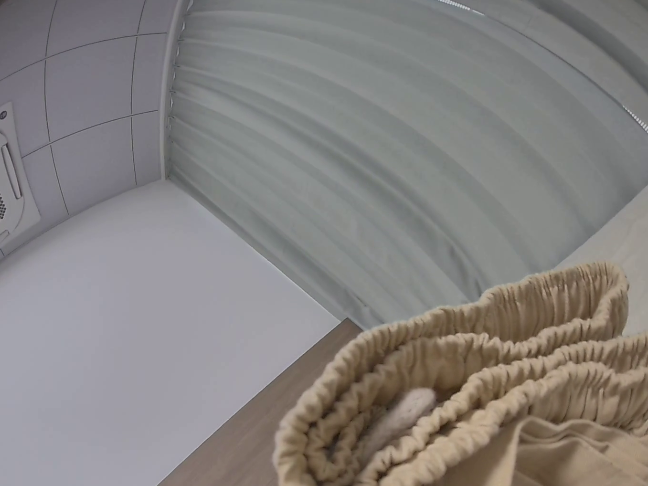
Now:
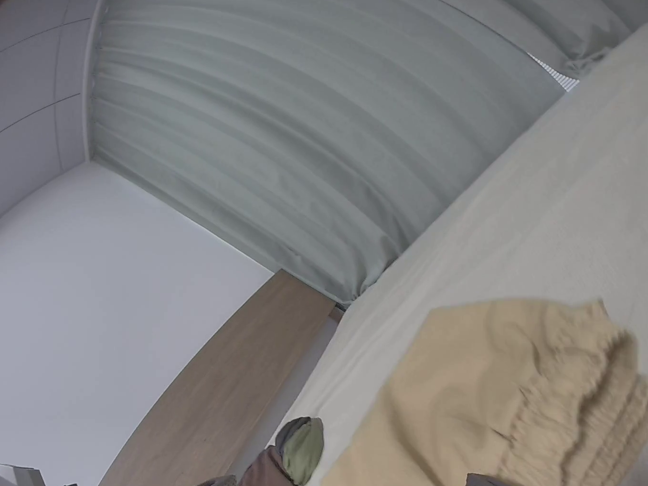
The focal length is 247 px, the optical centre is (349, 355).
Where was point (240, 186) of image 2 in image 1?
[314, 229]
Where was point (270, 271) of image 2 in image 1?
[336, 319]
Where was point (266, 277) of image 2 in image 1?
[331, 325]
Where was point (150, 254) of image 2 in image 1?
[216, 285]
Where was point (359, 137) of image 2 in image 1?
[448, 191]
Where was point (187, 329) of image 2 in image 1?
[244, 371]
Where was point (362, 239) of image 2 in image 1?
[438, 301]
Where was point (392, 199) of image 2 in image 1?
[477, 263]
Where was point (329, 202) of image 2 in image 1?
[408, 258]
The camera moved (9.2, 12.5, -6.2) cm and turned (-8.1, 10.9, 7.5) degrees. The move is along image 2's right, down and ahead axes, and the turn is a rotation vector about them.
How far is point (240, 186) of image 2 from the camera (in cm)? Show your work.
Same point in image 1: (314, 229)
Lens distortion: too large to triangulate
Depth: about 108.3 cm
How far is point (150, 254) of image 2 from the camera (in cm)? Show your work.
Same point in image 1: (216, 285)
Lens distortion: too large to triangulate
Depth: about 108.4 cm
